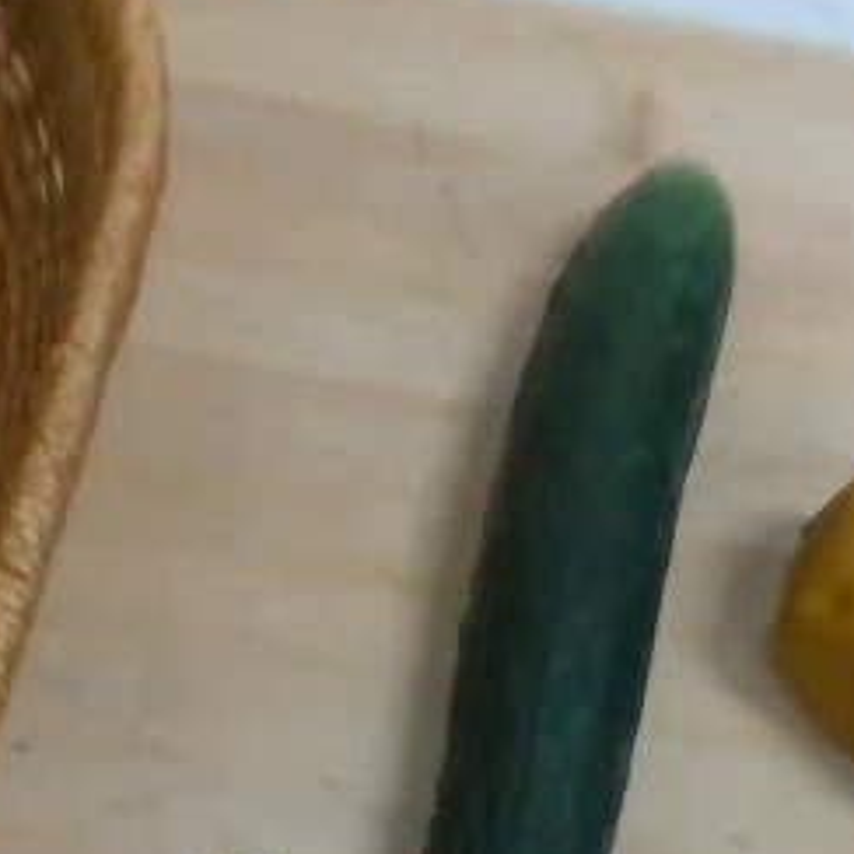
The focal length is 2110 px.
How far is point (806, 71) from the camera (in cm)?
51.7
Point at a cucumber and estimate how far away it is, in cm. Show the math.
Pixel: (561, 617)
Edge pixels: (458, 658), (641, 691)
Apparent size = √((641 - 458)² + (691 - 658)²) = 186 px
True size ≈ 3.6 cm
Depth = focal length · true size / apparent size = 2110 · 3.6 / 186 = 40.8 cm
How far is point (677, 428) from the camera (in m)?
0.428
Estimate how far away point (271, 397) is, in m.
0.458
